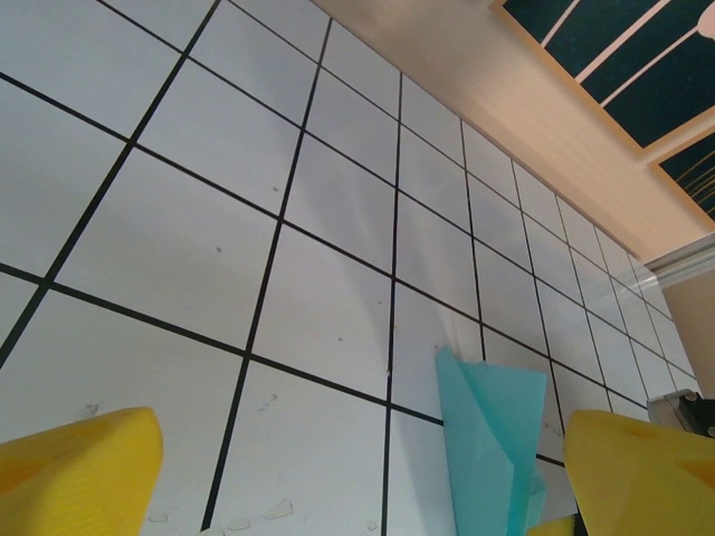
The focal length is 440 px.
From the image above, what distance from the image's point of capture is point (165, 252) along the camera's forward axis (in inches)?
9.38

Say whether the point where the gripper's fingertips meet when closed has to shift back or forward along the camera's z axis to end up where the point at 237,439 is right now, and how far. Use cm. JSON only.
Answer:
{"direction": "forward", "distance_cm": 12.3}

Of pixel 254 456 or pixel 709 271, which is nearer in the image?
pixel 254 456

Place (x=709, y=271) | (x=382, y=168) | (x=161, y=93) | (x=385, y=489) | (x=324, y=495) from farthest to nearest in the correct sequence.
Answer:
(x=709, y=271)
(x=382, y=168)
(x=161, y=93)
(x=385, y=489)
(x=324, y=495)

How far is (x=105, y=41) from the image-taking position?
278mm

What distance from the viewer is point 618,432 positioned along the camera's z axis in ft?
0.256

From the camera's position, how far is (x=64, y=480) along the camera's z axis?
0.065 meters

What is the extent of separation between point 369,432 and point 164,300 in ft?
0.458

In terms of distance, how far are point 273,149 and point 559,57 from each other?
0.406m

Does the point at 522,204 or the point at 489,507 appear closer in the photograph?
the point at 489,507

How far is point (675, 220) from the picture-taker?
0.727 m

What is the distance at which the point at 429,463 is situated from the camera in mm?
282

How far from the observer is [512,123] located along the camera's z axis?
0.599 metres

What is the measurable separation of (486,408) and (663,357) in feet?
1.578

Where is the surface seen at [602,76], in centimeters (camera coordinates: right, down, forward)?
(30.9, -24.2, 54.6)

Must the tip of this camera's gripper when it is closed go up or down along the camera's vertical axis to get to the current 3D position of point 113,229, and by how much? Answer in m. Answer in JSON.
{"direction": "up", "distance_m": 0.055}

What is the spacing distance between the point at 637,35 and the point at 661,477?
0.605m

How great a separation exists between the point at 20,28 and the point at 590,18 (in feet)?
1.771

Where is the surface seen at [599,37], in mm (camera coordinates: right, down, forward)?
(285, -273, 511)

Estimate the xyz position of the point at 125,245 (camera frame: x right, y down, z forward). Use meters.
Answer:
(-0.118, -0.013, 0.226)

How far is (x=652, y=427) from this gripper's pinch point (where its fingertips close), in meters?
0.055

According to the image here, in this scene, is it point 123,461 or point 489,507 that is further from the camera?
point 489,507

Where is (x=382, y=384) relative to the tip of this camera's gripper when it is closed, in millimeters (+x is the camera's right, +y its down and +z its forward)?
(16, 40, 194)

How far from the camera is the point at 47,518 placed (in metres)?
0.062

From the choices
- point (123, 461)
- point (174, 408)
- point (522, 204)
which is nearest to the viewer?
point (123, 461)

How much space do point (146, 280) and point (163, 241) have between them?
2.6 cm

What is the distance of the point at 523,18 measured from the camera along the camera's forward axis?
0.499m
